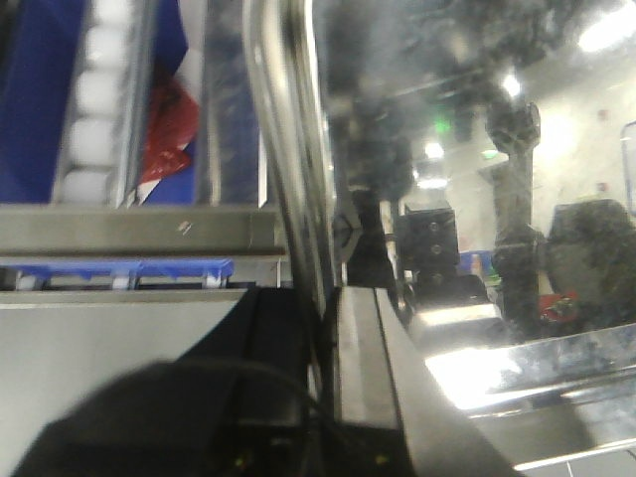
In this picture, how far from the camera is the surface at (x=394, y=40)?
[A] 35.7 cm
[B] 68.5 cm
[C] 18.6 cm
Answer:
[A]
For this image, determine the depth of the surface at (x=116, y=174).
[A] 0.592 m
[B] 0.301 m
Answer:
[B]
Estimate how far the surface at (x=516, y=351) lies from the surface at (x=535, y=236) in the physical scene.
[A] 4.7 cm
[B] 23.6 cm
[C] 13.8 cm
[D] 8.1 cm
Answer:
[D]
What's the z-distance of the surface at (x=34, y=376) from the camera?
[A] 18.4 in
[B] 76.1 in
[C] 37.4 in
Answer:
[C]
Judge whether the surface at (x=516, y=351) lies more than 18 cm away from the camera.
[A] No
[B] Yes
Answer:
[B]
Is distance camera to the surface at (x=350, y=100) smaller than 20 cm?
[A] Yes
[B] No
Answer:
[B]
